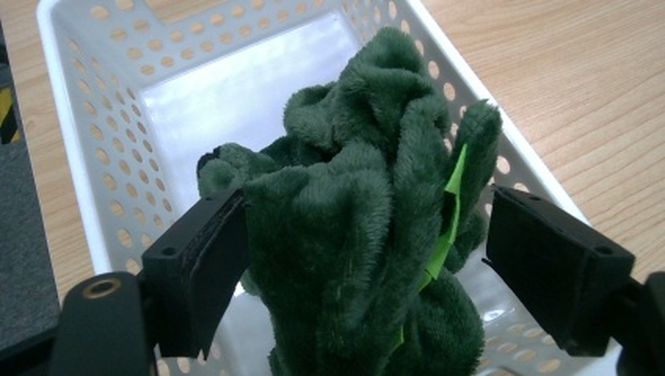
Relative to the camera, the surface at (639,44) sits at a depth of twenty-four centimetres.
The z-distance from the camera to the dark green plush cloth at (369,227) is ten centimetres.
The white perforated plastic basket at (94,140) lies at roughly sixteen centimetres from the camera.
